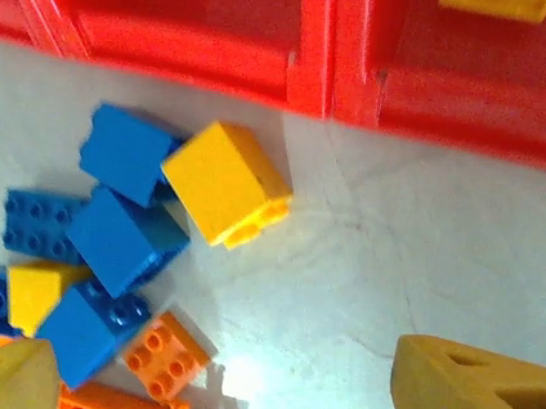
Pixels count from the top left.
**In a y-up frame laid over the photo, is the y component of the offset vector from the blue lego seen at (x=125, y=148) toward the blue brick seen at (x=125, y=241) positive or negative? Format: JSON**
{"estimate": "negative"}

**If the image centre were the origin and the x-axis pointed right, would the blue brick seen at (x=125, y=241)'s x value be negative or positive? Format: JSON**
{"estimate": "negative"}

